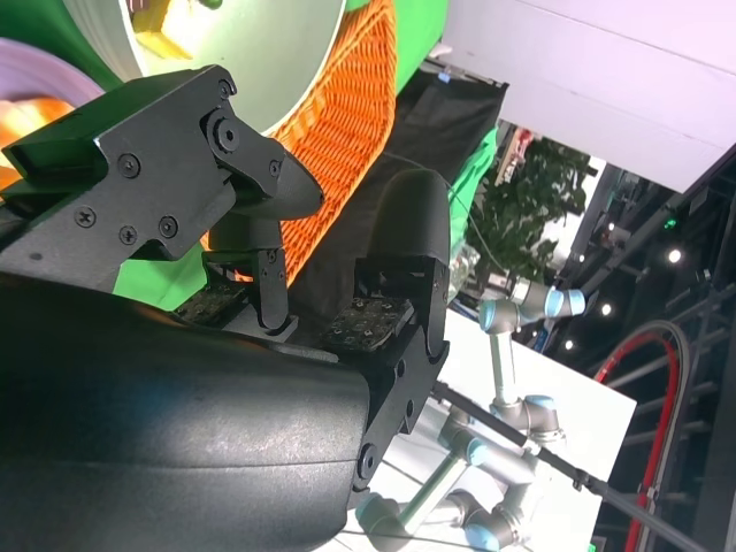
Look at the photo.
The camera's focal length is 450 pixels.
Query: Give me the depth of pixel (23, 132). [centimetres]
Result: 23.4 cm
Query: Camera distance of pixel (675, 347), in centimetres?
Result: 402.8 cm
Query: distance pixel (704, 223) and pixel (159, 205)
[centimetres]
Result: 564.7 cm
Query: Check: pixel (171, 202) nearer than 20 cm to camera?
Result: Yes
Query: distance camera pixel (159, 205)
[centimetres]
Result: 8.4 cm
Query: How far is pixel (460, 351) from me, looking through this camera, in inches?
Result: 76.6 in
